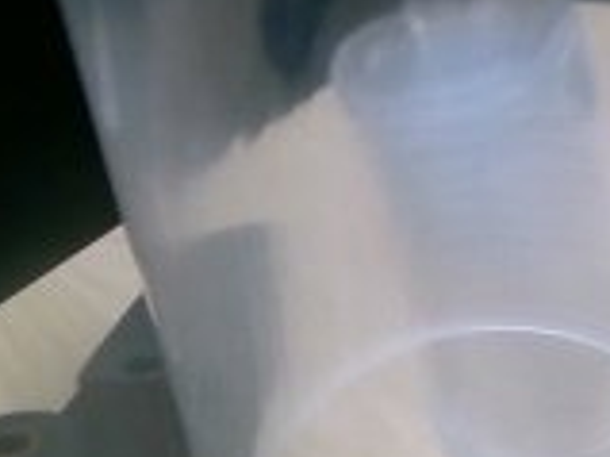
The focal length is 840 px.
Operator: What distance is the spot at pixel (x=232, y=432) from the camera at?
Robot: Estimated at 2.8 inches.
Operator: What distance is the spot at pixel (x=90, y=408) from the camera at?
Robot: Estimated at 3.0 inches.
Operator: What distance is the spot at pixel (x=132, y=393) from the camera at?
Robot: Estimated at 3.0 inches.
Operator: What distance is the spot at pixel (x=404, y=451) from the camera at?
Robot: Estimated at 2.5 inches.
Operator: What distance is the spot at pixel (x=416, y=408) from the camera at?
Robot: Estimated at 2.4 inches.
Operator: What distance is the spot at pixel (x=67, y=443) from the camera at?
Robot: Estimated at 2.7 inches.
